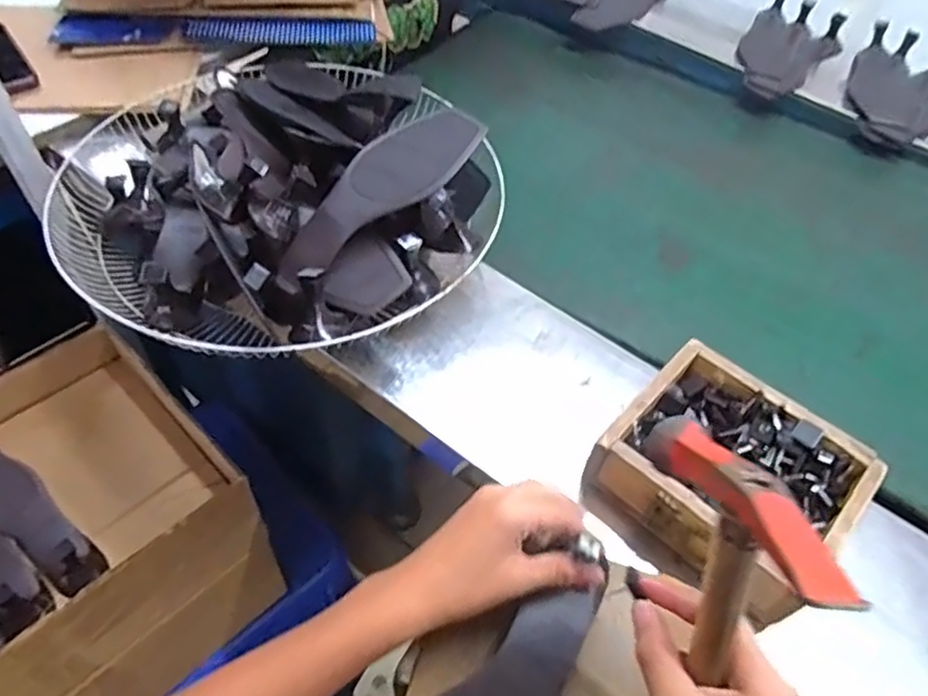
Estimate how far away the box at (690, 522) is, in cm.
54.0
